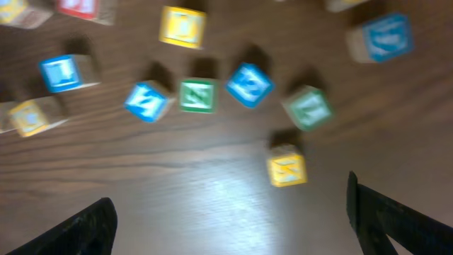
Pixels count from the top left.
If a scanner read this picture from top to bottom, which of the blue block seen at (249,86) or the yellow block seen at (287,166) would get scanned last?

the yellow block

Taking the top-left corner as the origin, which would have the maximum y pixel coordinate, the blue block seen at (249,86) or the yellow block seen at (287,166)?

the yellow block

